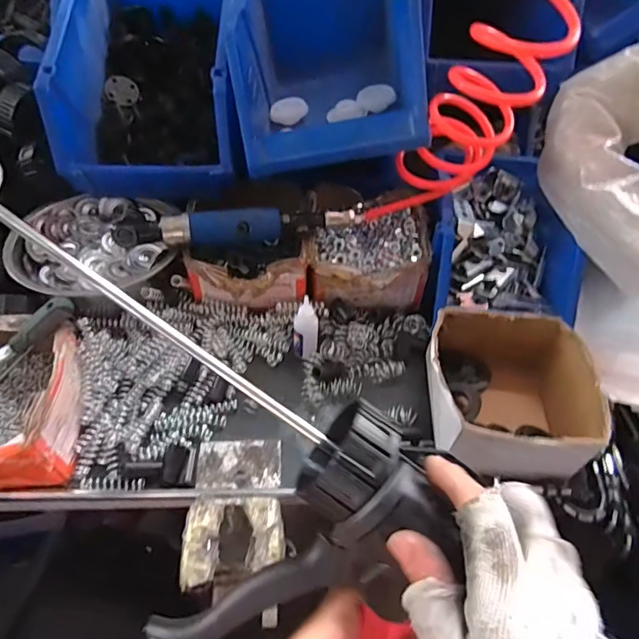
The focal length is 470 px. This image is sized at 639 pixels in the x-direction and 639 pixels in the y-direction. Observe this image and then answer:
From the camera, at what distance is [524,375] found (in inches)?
20.43

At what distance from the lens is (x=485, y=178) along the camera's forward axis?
2.009 ft

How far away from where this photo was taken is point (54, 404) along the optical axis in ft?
1.29

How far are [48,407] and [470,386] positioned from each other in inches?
15.27

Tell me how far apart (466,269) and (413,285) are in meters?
0.07

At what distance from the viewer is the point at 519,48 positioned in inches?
16.90

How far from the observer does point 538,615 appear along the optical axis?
0.644ft

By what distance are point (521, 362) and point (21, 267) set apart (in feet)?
1.82

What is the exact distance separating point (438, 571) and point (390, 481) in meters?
0.05

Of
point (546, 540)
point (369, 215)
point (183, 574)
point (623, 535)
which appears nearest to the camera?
point (546, 540)

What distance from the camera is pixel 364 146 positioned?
499mm

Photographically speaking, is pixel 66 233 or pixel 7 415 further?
pixel 66 233

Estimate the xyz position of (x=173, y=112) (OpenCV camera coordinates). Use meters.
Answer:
(-0.197, -0.280, 0.641)

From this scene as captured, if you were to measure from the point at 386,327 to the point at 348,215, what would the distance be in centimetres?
13.5

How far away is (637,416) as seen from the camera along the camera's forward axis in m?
0.46

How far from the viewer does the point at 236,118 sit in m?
0.51

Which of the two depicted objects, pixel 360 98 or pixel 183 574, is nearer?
pixel 183 574

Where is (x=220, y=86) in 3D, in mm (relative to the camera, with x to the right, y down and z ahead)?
(-104, -246, 500)

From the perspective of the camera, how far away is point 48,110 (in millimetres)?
510

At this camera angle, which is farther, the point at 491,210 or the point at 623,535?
the point at 491,210

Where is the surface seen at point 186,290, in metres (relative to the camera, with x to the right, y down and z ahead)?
(-0.150, -0.032, 0.531)

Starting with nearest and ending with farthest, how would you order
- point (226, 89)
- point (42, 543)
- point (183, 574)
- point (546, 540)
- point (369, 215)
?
point (546, 540) → point (183, 574) → point (226, 89) → point (369, 215) → point (42, 543)

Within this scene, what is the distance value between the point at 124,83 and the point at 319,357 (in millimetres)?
464
